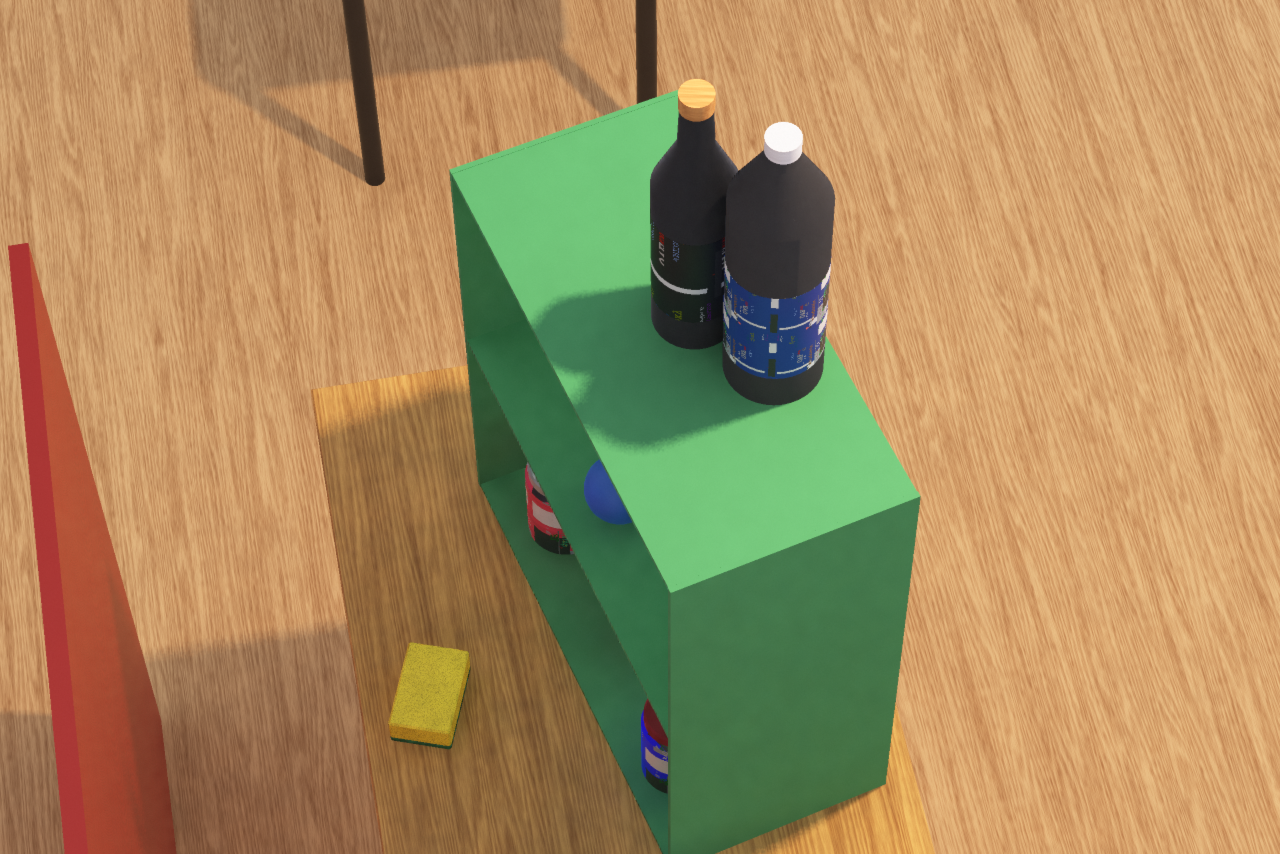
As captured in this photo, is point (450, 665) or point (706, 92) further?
point (450, 665)

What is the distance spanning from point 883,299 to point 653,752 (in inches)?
53.35

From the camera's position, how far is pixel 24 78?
4.50 metres

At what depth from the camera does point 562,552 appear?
3.25m

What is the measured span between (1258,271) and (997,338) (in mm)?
375

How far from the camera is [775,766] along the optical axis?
2.98 m

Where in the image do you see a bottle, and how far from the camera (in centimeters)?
(777, 271), 257.1 centimeters

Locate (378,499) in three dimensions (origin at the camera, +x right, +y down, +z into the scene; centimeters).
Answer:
(-27.2, 7.5, 330.3)

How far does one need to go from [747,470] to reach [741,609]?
0.390 ft

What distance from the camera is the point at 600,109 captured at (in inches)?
175.41

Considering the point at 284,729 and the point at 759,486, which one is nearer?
the point at 759,486

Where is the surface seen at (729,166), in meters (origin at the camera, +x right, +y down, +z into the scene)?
(0.074, -0.214, 2.610)

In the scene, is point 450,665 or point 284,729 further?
point 284,729

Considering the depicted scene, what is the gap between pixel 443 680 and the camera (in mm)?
3144

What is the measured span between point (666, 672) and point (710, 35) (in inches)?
71.80

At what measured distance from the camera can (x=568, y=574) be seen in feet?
10.64

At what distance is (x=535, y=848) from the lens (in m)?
3.08

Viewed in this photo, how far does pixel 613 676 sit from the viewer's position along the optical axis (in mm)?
3178
